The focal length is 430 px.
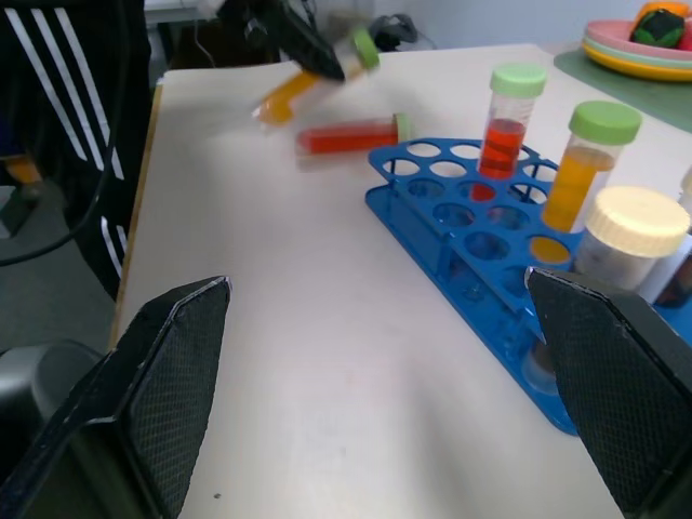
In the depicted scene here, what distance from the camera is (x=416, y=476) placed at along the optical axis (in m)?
0.199

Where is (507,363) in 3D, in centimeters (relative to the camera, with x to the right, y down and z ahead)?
(9.5, 6.0, 24.1)

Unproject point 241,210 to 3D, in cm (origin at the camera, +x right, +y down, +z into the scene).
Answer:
(-8.4, -4.1, 35.8)

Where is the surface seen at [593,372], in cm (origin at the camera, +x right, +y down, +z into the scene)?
(4.5, 2.0, 7.5)

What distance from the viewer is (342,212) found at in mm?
357

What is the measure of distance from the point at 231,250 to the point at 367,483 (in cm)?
19.2

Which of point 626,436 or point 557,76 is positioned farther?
point 557,76

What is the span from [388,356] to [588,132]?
16.6cm

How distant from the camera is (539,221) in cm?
27.7

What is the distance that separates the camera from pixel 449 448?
20.9cm

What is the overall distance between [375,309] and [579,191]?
142 mm

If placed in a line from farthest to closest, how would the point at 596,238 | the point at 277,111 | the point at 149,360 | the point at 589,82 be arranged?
the point at 589,82, the point at 277,111, the point at 596,238, the point at 149,360

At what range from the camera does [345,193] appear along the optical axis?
377mm

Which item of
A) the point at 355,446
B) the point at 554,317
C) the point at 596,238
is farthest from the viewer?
the point at 355,446

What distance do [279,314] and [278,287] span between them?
25 mm

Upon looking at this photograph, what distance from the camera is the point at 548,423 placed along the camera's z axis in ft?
0.720

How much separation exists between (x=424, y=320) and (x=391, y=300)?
0.086 ft

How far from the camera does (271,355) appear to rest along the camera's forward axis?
0.251 meters

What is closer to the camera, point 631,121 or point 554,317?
point 554,317

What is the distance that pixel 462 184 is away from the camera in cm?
31.1

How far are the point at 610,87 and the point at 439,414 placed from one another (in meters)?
0.569

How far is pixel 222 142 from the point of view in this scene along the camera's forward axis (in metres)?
0.453

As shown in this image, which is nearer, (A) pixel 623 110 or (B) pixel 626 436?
(B) pixel 626 436
